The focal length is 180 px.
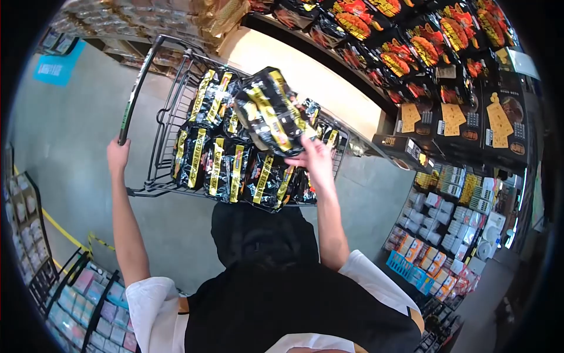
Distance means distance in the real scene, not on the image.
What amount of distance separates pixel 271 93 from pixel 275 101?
0.02 meters

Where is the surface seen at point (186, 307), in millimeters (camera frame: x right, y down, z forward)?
(-161, 226, 218)

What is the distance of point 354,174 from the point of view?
162.1 centimetres

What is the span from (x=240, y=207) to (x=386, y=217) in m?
2.03

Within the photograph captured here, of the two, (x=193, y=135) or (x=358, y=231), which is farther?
(x=358, y=231)

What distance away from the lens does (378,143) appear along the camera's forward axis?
0.77 metres

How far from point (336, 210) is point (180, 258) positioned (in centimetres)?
123.4

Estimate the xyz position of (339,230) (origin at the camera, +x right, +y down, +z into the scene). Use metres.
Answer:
(0.138, 0.127, 0.392)

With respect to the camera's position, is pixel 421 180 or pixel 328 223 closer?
pixel 328 223

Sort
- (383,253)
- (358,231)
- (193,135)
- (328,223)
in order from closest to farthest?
(328,223)
(193,135)
(358,231)
(383,253)

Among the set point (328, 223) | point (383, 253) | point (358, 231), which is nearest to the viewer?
point (328, 223)

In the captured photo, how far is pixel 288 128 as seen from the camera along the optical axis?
39.3 centimetres

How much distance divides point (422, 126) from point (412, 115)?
83 millimetres

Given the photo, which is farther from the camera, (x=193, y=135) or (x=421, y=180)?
(x=421, y=180)

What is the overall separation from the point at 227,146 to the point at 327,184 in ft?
1.05

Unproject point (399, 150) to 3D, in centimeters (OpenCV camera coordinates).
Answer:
(51.7, -10.9, 65.1)

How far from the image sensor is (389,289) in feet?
0.74

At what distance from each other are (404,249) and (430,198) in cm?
70.6

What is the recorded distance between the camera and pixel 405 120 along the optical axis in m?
0.63

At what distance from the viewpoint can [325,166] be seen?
38.0 centimetres

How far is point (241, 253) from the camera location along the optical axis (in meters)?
0.42

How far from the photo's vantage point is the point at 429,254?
1366mm

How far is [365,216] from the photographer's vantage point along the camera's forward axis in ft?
5.77
